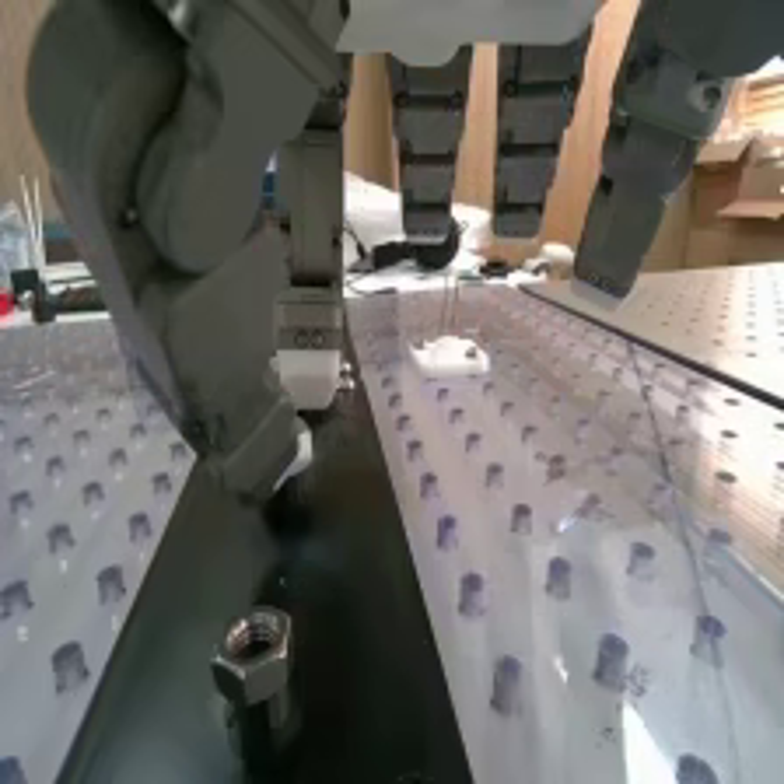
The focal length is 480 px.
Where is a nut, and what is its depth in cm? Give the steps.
Pixel: (250, 663)
Opposite edges: (223, 643), (288, 669)
Span in pixels = √((288 − 223)² + (669 − 643)²) = 70 px
Physical span ≈ 1.2 cm
Depth = focal length × physical span / span in pixels = 480 × 1.2 / 70 = 8.2 cm
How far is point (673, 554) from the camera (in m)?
0.133
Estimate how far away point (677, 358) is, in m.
0.281
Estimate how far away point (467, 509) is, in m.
0.158
